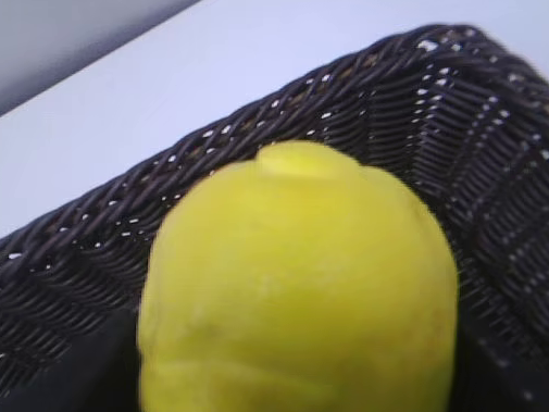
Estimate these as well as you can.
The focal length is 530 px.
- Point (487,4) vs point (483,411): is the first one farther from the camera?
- Yes
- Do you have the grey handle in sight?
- No
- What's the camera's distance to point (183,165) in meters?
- 0.226 metres
